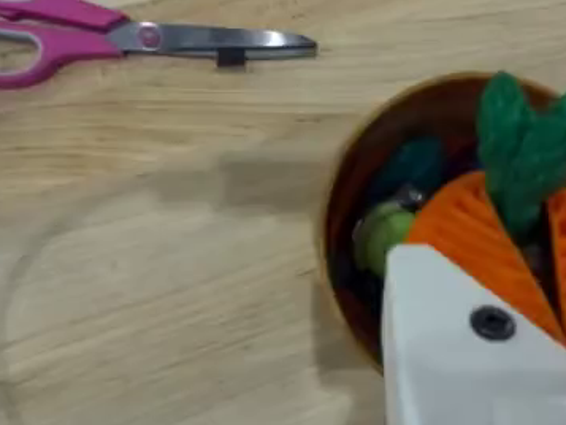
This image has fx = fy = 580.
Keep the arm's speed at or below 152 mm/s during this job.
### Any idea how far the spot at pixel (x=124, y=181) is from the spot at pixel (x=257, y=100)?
3.5 in

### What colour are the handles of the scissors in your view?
The scissors' handles are pink.

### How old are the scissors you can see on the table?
Can't tell from the photo

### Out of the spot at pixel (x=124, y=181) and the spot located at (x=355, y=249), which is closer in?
the spot located at (x=355, y=249)

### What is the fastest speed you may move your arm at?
152 mm/s

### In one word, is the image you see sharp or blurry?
Blurry

